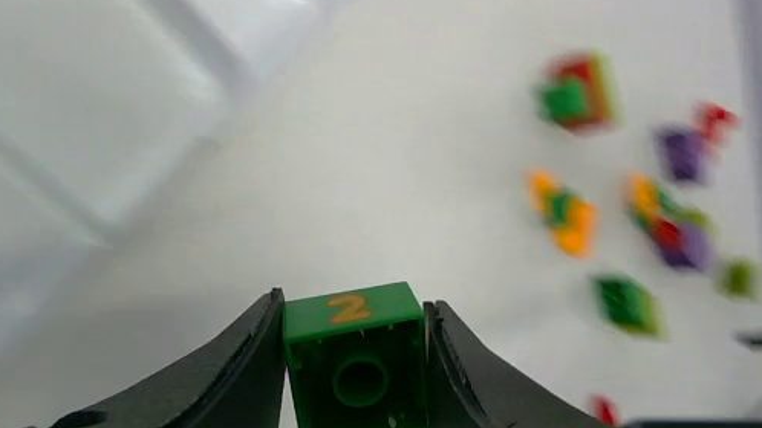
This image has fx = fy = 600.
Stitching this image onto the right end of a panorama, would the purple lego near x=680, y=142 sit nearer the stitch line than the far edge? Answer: no
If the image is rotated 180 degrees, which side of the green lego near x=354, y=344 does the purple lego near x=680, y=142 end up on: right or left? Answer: left
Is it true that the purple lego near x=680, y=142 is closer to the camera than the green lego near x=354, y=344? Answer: no
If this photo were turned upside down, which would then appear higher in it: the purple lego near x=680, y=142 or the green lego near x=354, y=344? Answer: the green lego
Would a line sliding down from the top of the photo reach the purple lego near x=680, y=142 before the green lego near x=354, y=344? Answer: yes
